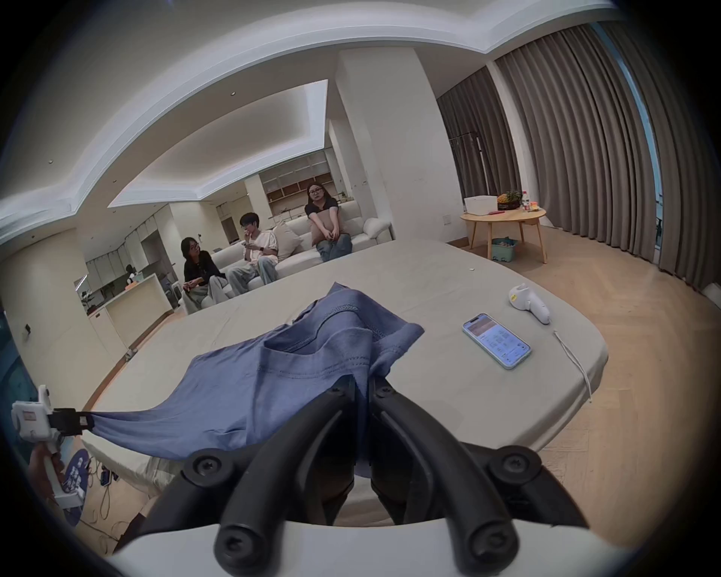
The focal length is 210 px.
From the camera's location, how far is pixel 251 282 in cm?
209.5

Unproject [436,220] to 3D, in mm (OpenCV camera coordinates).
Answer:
(777, -691, 2009)

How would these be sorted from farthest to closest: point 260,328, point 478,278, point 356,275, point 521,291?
1. point 356,275
2. point 260,328
3. point 478,278
4. point 521,291

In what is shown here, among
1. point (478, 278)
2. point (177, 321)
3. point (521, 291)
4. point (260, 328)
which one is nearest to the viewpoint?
point (521, 291)

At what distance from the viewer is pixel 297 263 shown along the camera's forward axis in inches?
81.55

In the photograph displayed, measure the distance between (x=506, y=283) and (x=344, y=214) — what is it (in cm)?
228.1

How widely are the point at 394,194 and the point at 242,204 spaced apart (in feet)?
20.239

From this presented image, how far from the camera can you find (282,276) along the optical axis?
206.5cm

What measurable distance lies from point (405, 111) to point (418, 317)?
2051 mm

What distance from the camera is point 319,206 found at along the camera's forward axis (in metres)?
2.290

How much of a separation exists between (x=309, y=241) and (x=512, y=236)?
2423mm

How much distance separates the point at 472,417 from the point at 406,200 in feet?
6.394

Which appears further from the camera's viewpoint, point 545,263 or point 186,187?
point 186,187

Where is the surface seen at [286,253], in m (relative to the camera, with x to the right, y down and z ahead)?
(-0.871, -0.414, 2.402)

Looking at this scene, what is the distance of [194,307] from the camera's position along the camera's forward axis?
6.447 ft

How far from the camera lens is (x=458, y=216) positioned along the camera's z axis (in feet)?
6.645

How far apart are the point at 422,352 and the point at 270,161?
5.905 m

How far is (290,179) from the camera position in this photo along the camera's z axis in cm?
505.0

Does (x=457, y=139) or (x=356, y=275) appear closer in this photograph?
(x=356, y=275)

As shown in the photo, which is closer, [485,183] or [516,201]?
[516,201]

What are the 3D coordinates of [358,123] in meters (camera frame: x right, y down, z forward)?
(-0.022, -1.649, 1.714)

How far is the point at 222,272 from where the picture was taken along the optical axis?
2467 mm

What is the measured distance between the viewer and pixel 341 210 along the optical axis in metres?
2.491
